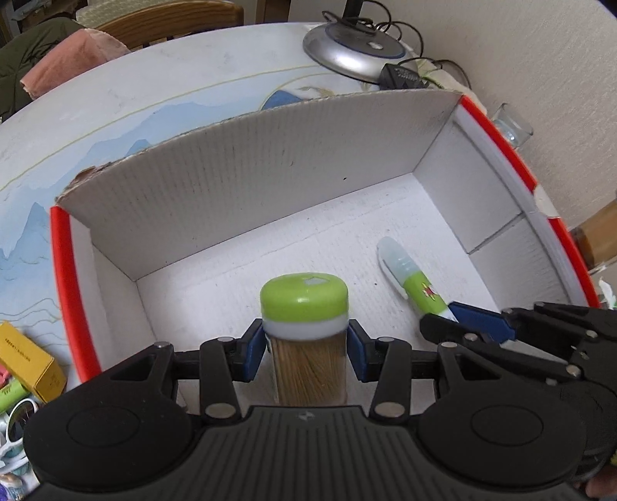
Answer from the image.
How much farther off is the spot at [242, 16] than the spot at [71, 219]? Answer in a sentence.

Relative to the camera, the spot at [242, 16] is deeper than the spot at [71, 219] by 32.6cm.

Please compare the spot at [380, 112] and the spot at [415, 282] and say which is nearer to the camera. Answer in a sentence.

Checking the spot at [380, 112] against the spot at [415, 282], the one with less depth is the spot at [380, 112].

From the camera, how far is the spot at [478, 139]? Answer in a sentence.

Along the camera's viewing axis, the spot at [478, 139] is 18.8cm out.

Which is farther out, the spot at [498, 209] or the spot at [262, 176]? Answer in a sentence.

Of the spot at [498, 209] and the spot at [262, 176], the more distant from the viewpoint is the spot at [498, 209].

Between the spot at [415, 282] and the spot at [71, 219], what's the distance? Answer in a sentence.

The spot at [415, 282] and the spot at [71, 219] sit about 21.6cm from each other.

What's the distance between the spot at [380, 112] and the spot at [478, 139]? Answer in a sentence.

The segment joining the spot at [380, 112] and the spot at [478, 139] has a length of 9.1cm.

